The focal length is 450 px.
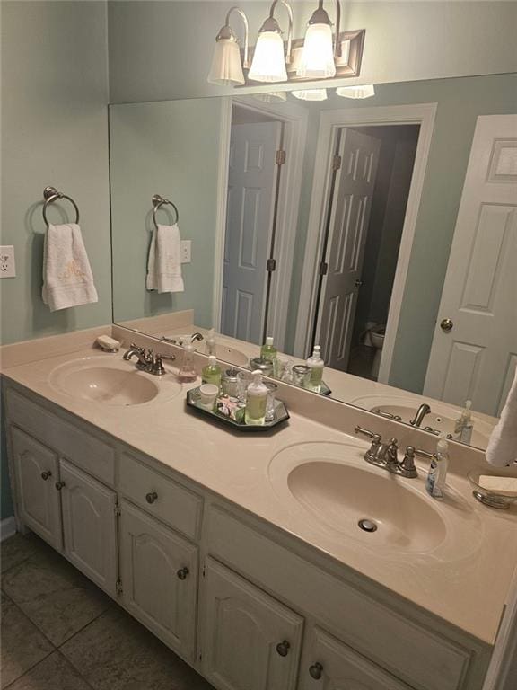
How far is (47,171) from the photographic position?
1681 mm

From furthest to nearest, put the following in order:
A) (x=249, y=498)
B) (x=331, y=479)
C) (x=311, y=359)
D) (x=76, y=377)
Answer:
(x=76, y=377) > (x=311, y=359) > (x=331, y=479) > (x=249, y=498)

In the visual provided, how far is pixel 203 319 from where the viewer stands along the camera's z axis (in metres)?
1.86

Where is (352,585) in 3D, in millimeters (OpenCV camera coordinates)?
(189, 484, 905)

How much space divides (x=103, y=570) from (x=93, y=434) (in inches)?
20.1

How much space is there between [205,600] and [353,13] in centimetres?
164

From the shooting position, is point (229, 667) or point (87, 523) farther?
point (87, 523)

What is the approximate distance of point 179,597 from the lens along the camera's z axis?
1282mm

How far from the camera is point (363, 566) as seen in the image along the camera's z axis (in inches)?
34.7

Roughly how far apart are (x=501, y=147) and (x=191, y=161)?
1.13 meters

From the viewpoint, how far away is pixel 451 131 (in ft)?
3.83

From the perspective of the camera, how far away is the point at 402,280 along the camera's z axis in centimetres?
132

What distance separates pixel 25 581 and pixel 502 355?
6.09 ft

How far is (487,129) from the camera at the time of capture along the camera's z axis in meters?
1.12

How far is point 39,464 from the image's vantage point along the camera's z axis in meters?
1.68

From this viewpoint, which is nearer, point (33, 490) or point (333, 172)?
point (333, 172)

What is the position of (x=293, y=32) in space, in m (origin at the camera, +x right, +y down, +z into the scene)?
(0.11, -0.93, 1.34)

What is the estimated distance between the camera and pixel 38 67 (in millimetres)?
1568

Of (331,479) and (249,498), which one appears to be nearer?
(249,498)

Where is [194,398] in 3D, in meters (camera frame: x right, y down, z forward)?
(-0.21, 0.18, 1.50)

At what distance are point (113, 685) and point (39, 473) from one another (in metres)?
0.75

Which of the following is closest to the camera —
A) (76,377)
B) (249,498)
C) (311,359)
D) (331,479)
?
(249,498)

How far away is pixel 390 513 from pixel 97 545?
99 cm
